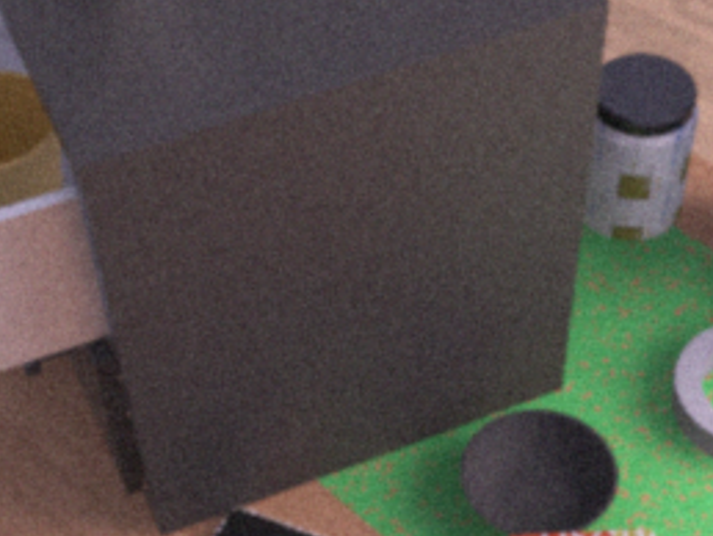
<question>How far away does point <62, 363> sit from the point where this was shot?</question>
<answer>About 1162 mm from the camera.</answer>
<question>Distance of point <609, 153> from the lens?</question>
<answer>Looks like 1163 mm.</answer>
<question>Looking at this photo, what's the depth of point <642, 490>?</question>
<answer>That's 1076 mm.</answer>
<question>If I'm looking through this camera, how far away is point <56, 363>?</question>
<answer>Its depth is about 1163 mm.</answer>
